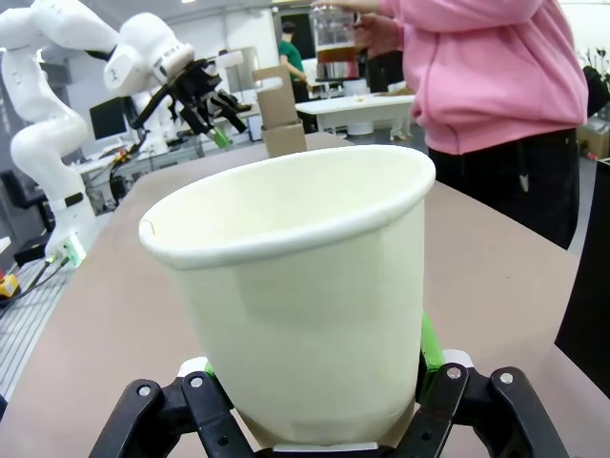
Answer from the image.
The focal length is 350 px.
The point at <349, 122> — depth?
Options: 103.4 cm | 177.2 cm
177.2 cm

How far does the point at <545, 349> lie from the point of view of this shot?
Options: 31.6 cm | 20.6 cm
20.6 cm

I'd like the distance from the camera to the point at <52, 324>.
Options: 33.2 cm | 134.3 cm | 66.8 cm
33.2 cm

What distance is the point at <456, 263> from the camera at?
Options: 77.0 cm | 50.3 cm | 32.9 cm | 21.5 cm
32.9 cm

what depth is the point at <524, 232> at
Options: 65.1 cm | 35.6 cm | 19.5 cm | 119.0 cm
35.6 cm

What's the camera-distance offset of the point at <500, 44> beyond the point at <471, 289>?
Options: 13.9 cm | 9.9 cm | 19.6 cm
9.9 cm

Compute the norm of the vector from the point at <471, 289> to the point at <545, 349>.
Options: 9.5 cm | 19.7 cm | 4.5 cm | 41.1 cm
9.5 cm

